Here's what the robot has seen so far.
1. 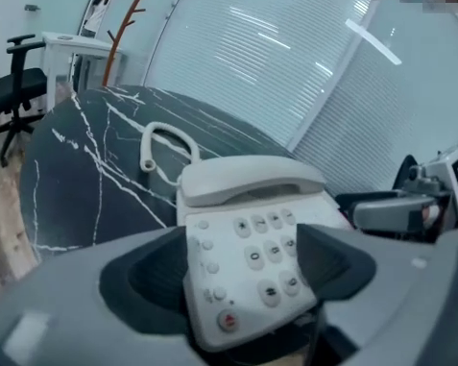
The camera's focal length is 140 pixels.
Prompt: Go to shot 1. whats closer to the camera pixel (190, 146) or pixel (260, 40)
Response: pixel (190, 146)

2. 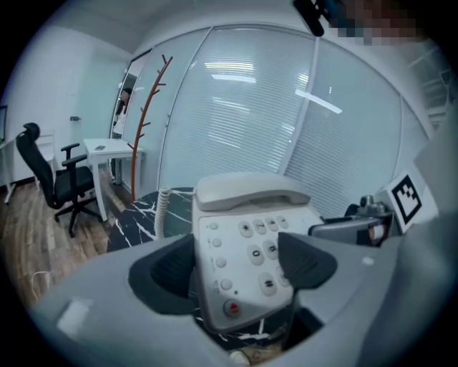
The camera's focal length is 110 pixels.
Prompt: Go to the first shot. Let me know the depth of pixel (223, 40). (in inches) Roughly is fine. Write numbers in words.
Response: twenty-two inches

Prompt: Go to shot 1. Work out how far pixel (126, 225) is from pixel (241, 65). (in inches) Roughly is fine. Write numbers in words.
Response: thirty-three inches

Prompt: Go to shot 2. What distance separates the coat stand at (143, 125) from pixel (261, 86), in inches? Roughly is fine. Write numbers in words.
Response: forty-one inches

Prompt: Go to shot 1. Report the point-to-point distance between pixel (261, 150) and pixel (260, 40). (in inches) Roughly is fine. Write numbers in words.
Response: twenty-four inches

